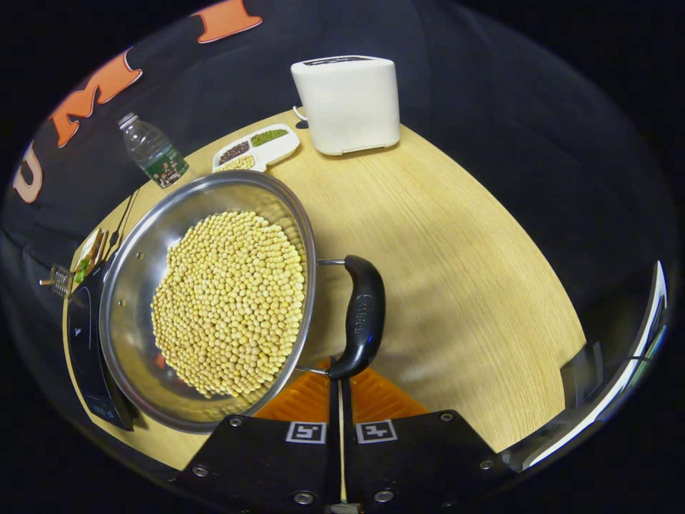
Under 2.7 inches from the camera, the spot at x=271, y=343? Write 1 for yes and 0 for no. 0
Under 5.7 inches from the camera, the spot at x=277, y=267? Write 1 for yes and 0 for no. 0
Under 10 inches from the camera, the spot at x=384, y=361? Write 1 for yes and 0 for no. 1
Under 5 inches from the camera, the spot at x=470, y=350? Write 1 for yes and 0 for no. 0
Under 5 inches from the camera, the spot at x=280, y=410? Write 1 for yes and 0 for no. 1
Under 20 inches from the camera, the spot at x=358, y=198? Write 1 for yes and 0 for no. 1
